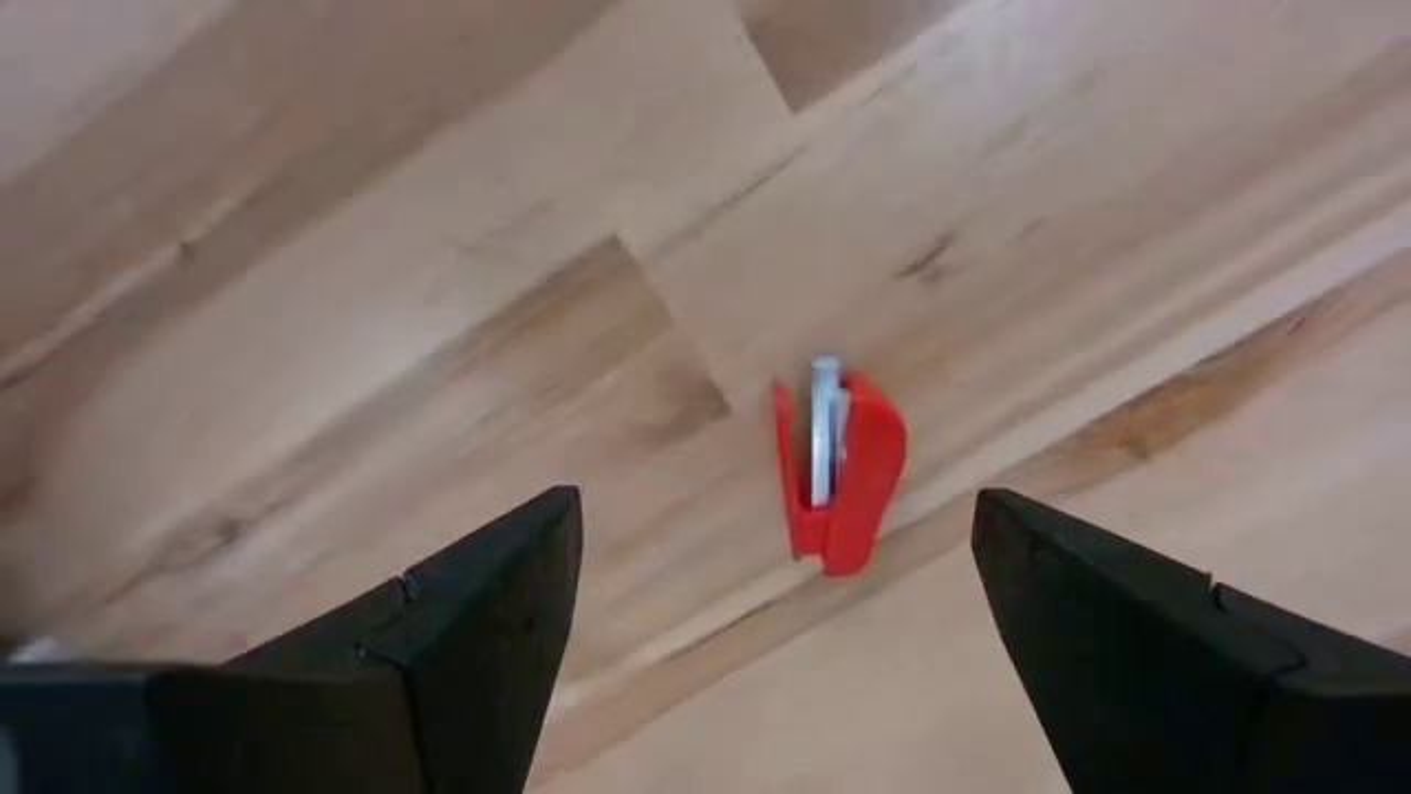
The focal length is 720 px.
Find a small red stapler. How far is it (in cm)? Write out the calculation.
Position in the image: (849, 477)
Edge pixels: (831, 357), (857, 571)
Apparent size = √((857 - 831)² + (571 - 357)²) = 216 px
Actual size ≈ 4.5 cm
Distance from the camera = focal length × actual size / apparent size = 720 × 4.5 / 216 = 15.0 cm
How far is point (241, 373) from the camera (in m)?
0.144
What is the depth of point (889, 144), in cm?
13.7
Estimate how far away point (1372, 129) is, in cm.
14.1
